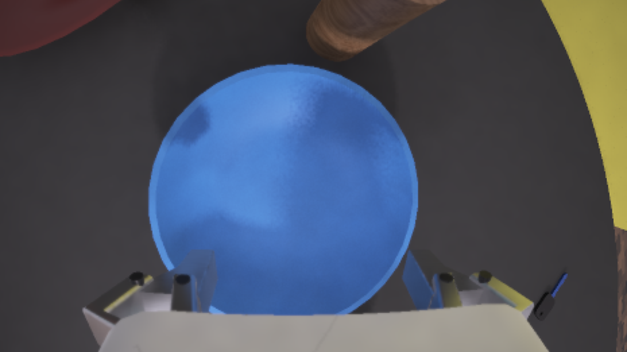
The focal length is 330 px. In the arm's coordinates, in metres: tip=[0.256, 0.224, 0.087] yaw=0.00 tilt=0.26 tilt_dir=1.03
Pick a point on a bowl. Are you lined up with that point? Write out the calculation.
Bowl: at (286, 192)
Going straight down, the gripper lands at: (292, 230)
Error right in the picture ≈ -0.003 m
Error up in the picture ≈ 0.018 m
Picture right, in the arm's axes = (cos(yaw), sin(yaw)) = (cos(0.00), sin(0.00)) = (1.000, 0.000)
Picture up, in the arm's axes = (-sin(yaw), cos(yaw)) = (0.000, 1.000)
Move = error right · picture right + error up · picture up = -0.003 · (1.000, 0.000) + 0.018 · (0.000, 1.000) = (-0.003, 0.018) m
Goal = tip + move = (0.256, 0.224) + (-0.003, 0.018) = (0.253, 0.242) m
Length of the move = √((-0.003)² + 0.018²) = 0.018 m
Lined up (within 0.02 m)? 0.018 < 0.02, so yes
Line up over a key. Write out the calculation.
Key: at (548, 300)
Going straight down, the gripper lands at: (292, 230)
Error right in the picture ≈ 0.212 m
Error up in the picture ≈ -0.070 m
Picture right, in the arm's axes = (cos(yaw), sin(yaw)) = (cos(0.00), sin(0.00)) = (1.000, 0.000)
Picture up, in the arm's axes = (-sin(yaw), cos(yaw)) = (0.000, 1.000)
Move = error right · picture right + error up · picture up = 0.212 · (1.000, 0.000) + (-0.070) · (0.000, 1.000) = (0.212, -0.070) m
Goal = tip + move = (0.256, 0.224) + (0.212, -0.070) = (0.468, 0.154) m
Length of the move = √(0.212² + (-0.070)²) = 0.223 m
Lined up before moving (within 0.02 m)? 0.223 ≥ 0.02, so no
